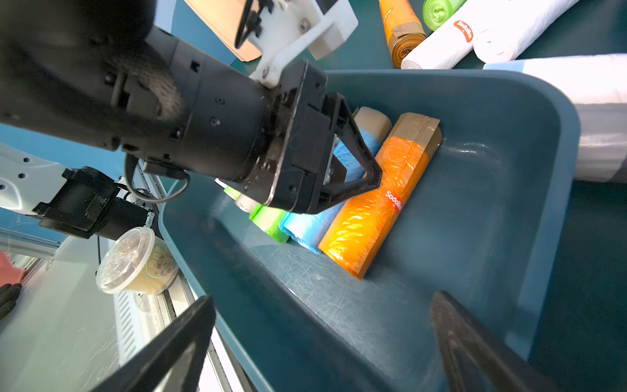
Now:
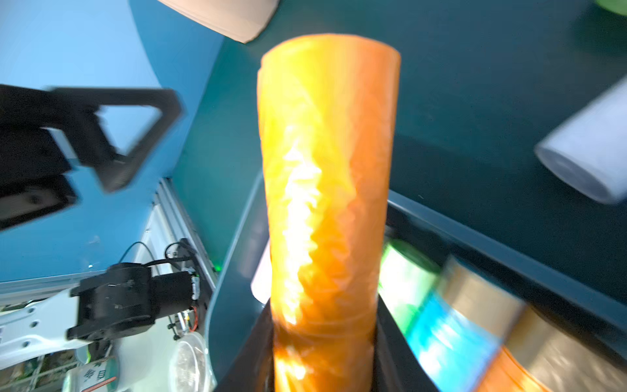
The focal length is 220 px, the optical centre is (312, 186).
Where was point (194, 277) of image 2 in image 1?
[150, 212]
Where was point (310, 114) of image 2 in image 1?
out of view
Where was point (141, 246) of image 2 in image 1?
hidden
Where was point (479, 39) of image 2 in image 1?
[378, 48]
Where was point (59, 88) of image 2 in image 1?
out of view
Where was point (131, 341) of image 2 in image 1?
[22, 321]
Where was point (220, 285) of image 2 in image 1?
hidden
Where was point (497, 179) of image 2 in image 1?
hidden
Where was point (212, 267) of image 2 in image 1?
hidden
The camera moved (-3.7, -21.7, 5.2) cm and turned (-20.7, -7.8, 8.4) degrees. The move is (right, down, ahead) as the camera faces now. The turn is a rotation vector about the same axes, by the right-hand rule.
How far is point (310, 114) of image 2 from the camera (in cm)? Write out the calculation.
In image 1: out of view, so can't triangulate
Depth by eye: about 5.7 cm
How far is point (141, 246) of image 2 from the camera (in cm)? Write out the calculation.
In image 1: hidden, so can't triangulate
Depth by eye: about 60.9 cm
